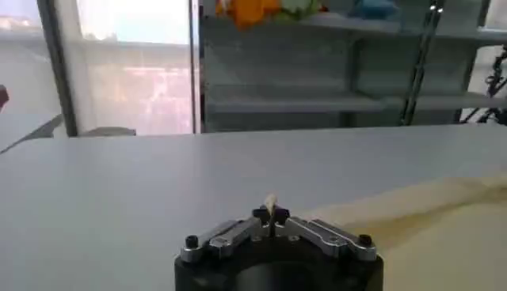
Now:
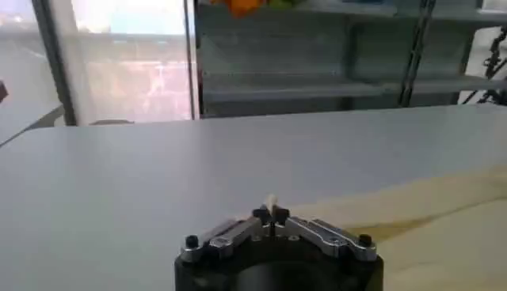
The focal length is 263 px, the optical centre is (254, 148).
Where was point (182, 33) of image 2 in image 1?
[186, 43]
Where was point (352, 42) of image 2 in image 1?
[355, 56]
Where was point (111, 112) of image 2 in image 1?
[112, 119]
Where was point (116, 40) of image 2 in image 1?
[121, 48]
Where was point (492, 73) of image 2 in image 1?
[494, 90]
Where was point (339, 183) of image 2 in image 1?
[346, 207]
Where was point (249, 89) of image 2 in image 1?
[252, 101]
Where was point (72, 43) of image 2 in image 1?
[77, 48]
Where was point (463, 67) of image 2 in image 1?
[465, 84]
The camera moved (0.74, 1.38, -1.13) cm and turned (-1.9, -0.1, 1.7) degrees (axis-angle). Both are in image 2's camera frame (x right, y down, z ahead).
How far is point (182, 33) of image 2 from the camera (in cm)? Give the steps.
Match in image 1: (186, 43)
Lens distortion: small
Without the rotation = (186, 43) rotated by (1.9, 0.1, -1.7) degrees = (182, 35)
Shift in y = 35 - 33 = 2 px, too small to triangulate
Depth by eye ≈ 140.4 cm
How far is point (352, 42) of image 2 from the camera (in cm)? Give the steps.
Match in image 1: (355, 56)
Lens distortion: small
Without the rotation = (355, 56) rotated by (1.9, 0.1, -1.7) degrees = (354, 43)
Shift in x = 354 - 352 = 2 px, too small to triangulate
Depth by eye ≈ 150.0 cm
